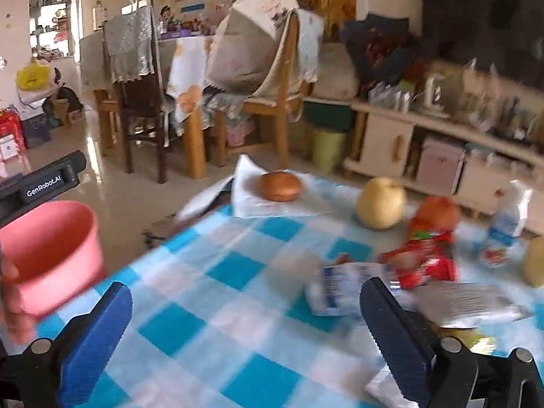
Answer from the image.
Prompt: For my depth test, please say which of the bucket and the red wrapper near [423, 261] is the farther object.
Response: The bucket.

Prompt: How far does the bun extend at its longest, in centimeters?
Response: 8.0 cm.

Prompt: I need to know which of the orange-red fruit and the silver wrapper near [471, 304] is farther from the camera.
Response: The orange-red fruit.

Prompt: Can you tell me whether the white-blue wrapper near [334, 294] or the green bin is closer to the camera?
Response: The white-blue wrapper.

